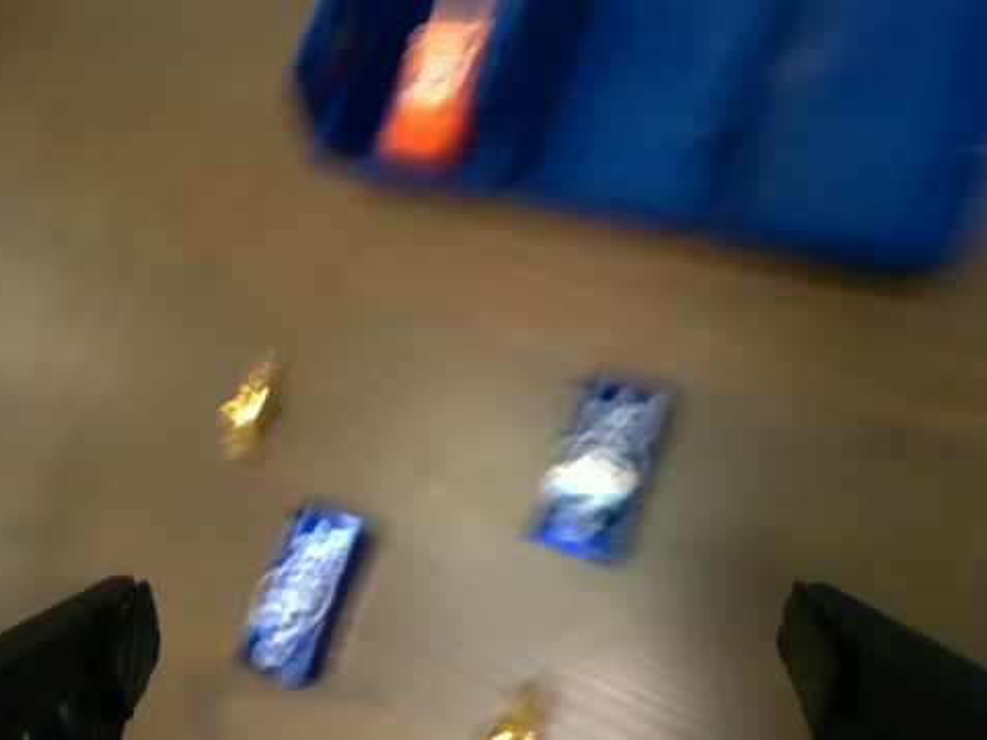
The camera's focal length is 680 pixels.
Exceeds 70 millimeters in width: the blue mint box at (299, 599)?
no
How long is the blue mint box at (299, 599), as best you can tell? [mm]
Taking its longest dimension, the blue mint box at (299, 599) measures about 81 millimeters.
Please report the distance between the lens and the blue mint box at (299, 599). [mm]
The z-distance from the camera to the blue mint box at (299, 599) is 317 millimeters.
